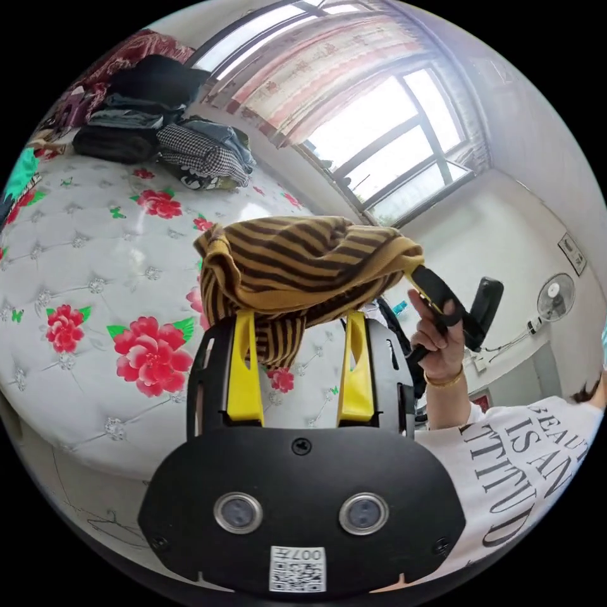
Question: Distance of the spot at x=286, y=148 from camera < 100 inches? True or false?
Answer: true

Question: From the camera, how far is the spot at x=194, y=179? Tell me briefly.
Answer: The range from the camera to the spot at x=194, y=179 is 18 inches.

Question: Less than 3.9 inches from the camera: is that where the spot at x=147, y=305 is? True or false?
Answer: false

